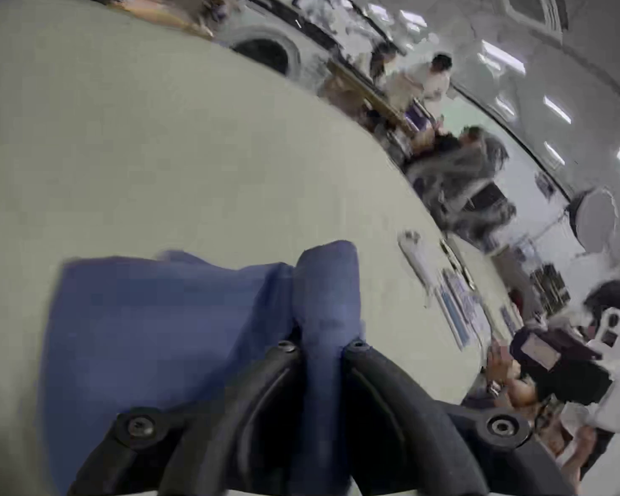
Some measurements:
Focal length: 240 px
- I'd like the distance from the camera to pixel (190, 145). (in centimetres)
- 25.2 cm
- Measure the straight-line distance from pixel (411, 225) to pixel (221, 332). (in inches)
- 23.2 in
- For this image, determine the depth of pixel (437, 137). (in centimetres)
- 131.5 cm
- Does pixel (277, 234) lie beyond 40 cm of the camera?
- No
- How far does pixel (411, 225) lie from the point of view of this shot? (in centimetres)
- 60.9 cm
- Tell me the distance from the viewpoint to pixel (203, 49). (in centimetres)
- 49.9 cm
